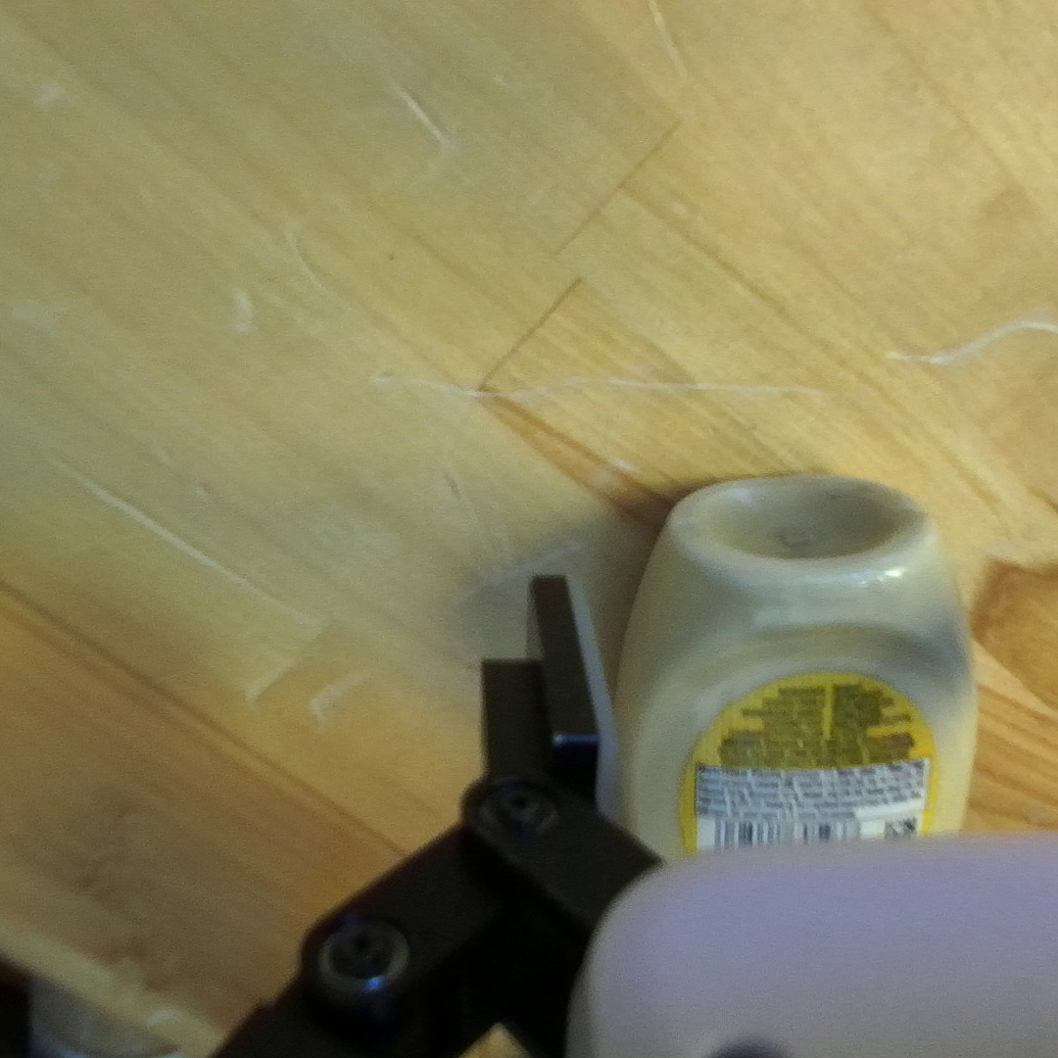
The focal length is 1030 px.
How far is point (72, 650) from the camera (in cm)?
21.1
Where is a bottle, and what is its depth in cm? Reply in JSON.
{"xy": [794, 696], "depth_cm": 17.1}
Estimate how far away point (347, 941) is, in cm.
9.5
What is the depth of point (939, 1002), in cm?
6.8
